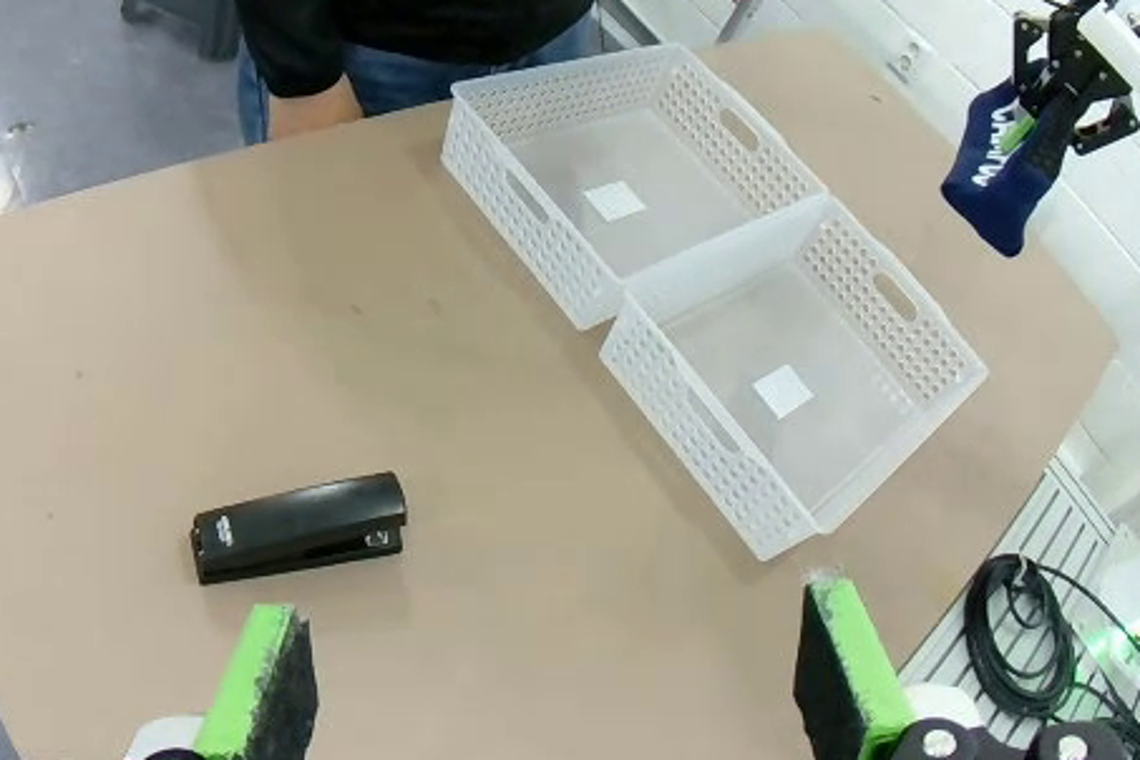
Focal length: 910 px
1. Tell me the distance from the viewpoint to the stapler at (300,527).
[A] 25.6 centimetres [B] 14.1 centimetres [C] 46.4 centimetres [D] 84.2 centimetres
[C]
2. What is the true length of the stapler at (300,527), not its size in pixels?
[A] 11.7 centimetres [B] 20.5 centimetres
[A]
